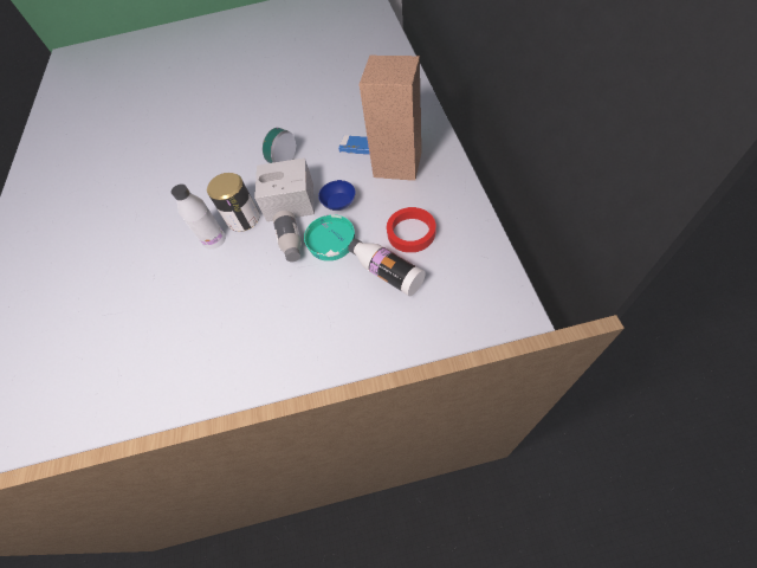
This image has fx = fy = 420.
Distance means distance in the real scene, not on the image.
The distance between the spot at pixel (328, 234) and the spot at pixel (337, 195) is 11 centimetres.
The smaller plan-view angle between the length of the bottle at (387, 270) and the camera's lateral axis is 39°.
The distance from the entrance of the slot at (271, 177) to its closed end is 2 centimetres.
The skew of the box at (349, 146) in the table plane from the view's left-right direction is 13°.
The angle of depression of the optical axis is 58°.
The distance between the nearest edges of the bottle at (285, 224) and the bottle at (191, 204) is 11 centimetres.
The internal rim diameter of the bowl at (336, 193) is 8 centimetres.
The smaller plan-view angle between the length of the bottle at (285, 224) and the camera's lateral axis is 73°.
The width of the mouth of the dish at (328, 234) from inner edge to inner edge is 10 centimetres.
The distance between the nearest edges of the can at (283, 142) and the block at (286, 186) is 5 centimetres.
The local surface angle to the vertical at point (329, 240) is 90°.
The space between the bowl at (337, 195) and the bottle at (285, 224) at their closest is 6 centimetres.
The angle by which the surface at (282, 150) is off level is 90°.
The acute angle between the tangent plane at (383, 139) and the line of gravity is 0°.
